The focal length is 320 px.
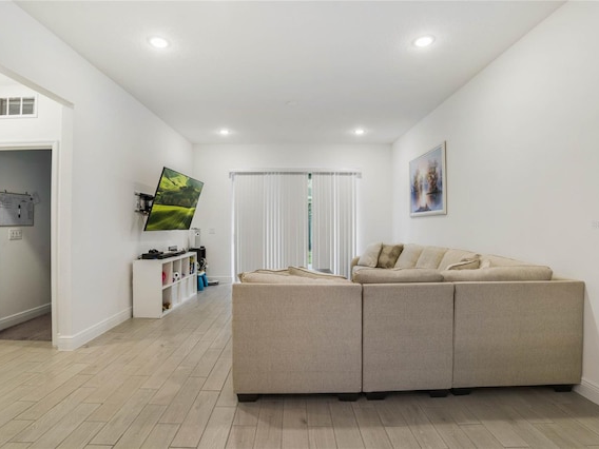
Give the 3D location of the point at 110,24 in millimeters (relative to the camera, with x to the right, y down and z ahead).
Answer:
(-1519, -1601, 2507)

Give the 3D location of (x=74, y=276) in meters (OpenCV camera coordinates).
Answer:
(-2.10, 0.49, 2.91)

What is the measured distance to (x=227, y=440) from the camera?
5.56ft

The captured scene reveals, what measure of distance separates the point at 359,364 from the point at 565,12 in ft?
9.35

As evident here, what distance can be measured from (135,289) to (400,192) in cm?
452

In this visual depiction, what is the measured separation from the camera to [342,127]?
5.15 meters

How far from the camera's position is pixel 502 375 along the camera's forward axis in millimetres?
2162

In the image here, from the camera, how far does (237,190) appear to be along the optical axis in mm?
6222

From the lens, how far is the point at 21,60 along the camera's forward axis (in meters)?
2.36

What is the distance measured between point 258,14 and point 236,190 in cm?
404

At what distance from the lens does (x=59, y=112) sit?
10.1 feet

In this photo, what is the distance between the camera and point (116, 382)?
2308 millimetres

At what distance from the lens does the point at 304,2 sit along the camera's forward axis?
89.8 inches

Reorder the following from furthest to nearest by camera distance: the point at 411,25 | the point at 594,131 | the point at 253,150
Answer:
the point at 253,150
the point at 411,25
the point at 594,131

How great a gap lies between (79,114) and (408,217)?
4.71 m

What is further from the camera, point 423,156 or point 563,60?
point 423,156

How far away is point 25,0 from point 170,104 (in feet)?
6.39

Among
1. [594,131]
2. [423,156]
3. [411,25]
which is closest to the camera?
[594,131]

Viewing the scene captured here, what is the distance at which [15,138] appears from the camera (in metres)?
3.08

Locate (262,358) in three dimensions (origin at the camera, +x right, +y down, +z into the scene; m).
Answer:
(-0.24, 0.87, 2.05)

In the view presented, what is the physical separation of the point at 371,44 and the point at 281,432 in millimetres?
3016

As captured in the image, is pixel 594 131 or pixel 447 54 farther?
pixel 447 54

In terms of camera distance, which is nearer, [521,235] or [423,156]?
[521,235]
